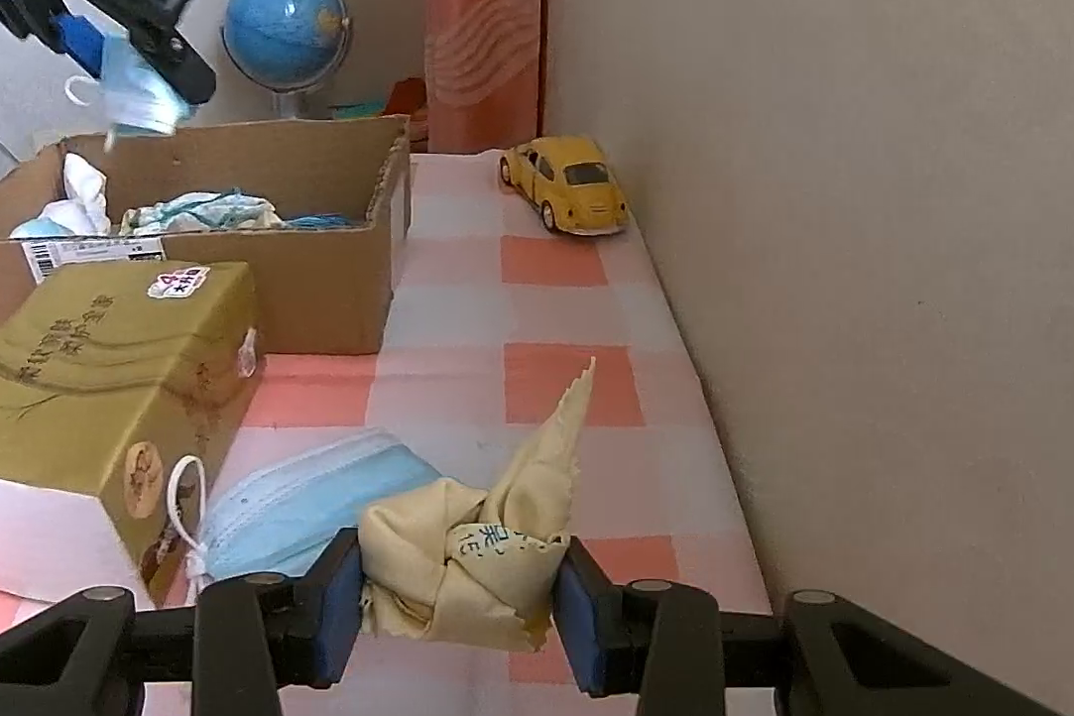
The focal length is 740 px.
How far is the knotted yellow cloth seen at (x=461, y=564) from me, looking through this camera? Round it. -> 13 centimeters.
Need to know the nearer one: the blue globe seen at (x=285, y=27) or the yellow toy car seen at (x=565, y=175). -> The yellow toy car.
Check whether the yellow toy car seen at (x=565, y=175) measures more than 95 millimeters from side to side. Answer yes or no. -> No.
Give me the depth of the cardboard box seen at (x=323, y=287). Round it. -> 30 centimeters.
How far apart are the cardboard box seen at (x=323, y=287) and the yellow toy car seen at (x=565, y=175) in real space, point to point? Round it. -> 18 centimeters.
